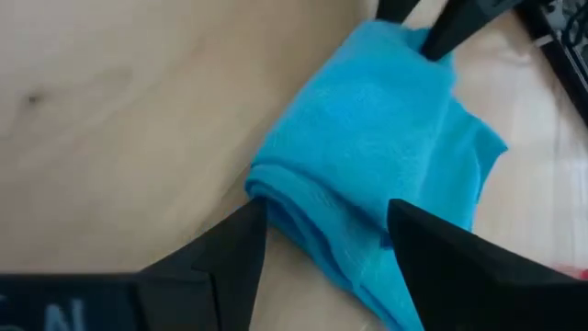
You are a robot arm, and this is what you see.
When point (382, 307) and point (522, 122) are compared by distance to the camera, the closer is point (382, 307).
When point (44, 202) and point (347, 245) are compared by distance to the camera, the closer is point (44, 202).
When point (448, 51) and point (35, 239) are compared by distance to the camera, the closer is point (35, 239).
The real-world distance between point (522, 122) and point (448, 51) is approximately 220mm.
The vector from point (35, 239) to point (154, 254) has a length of 32mm.
